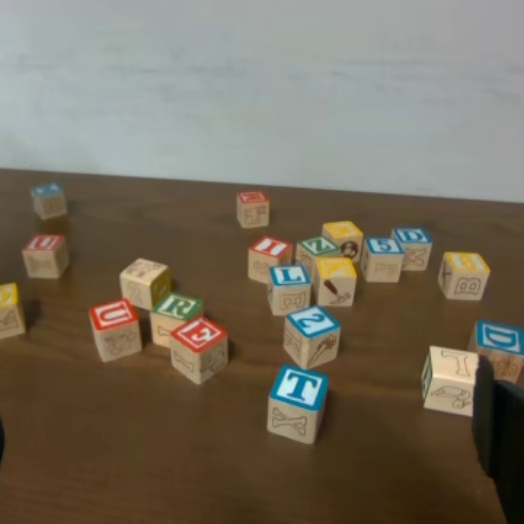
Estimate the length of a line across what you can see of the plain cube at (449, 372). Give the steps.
Real size ≈ 3.9 cm
Endpoints: (445, 410), (452, 349)
Size in the image = √((452 - 445)² + (410 - 349)²) = 61 px
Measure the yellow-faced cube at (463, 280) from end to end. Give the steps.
Real size ≈ 3.9 cm
Endpoints: (462, 298), (465, 253)
Size in the image = √((465 - 462)² + (298 - 253)²) = 45 px
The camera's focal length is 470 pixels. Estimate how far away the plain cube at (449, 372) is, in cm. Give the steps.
Distance = focal length · real size / size in the image = 470 · 3.9 / 61 = 30.0 cm
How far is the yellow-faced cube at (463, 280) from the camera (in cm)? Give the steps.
Distance = focal length · real size / size in the image = 470 · 3.9 / 45 = 40.7 cm
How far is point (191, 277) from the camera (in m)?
0.441
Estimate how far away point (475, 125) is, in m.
0.542
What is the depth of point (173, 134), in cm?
61.3
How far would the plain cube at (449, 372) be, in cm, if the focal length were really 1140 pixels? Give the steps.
Distance = focal length · real size / size in the image = 1140 · 3.9 / 61 = 72.9 cm
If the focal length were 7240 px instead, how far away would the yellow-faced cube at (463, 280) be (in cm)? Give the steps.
Distance = focal length · real size / size in the image = 7240 · 3.9 / 45 = 627.5 cm
